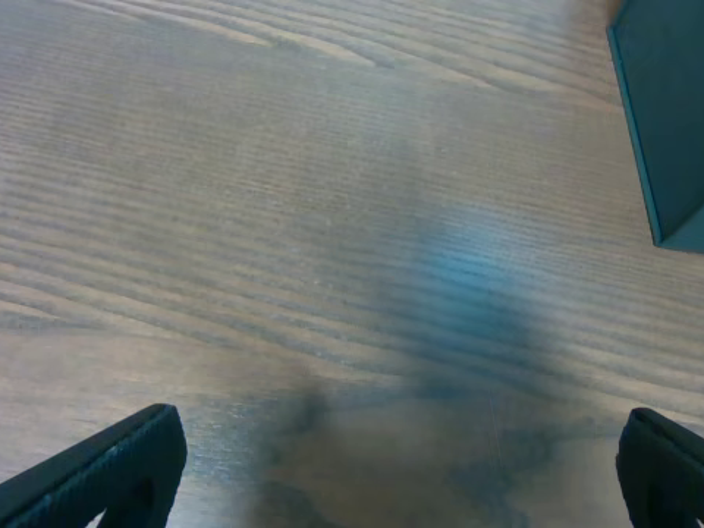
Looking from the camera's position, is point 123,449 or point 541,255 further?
point 541,255

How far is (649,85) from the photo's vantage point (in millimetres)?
247

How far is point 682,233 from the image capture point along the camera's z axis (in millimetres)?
213

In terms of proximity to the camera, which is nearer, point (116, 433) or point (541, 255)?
point (116, 433)

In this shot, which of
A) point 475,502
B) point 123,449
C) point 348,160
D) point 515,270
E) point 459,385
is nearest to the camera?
point 123,449

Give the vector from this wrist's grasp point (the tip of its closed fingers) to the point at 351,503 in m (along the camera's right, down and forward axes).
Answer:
(-0.008, 0.049, 0.070)

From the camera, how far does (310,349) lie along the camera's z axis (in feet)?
0.63

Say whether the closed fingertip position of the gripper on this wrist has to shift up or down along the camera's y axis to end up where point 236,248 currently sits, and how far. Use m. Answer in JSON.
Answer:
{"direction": "up", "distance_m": 0.041}

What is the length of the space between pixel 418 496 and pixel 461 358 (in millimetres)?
55

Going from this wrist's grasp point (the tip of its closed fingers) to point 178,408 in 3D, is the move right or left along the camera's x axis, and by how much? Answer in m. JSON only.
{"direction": "left", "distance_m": 0.071}

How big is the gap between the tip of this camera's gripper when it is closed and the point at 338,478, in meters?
0.09

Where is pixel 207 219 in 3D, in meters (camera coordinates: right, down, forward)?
(-0.063, -0.020, 0.218)

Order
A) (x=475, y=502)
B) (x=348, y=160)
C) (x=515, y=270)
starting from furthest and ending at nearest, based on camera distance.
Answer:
(x=348, y=160), (x=515, y=270), (x=475, y=502)

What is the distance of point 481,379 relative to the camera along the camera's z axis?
0.19 metres

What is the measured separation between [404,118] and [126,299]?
0.16 meters

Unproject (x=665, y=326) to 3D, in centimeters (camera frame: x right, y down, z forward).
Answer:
(14.2, 2.8, 20.2)

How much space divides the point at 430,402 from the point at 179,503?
93 millimetres

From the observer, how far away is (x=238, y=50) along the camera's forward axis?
0.897 ft

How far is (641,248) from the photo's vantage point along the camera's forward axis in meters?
0.22

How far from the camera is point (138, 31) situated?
275 mm

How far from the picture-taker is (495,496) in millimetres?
167

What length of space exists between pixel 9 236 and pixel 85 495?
17.7cm

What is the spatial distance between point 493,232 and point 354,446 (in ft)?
0.38

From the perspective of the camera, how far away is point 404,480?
0.554 ft

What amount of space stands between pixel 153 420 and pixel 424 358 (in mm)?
121

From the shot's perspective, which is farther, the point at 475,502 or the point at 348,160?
the point at 348,160

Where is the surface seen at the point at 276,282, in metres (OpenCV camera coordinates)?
(-0.031, 0.008, 0.204)
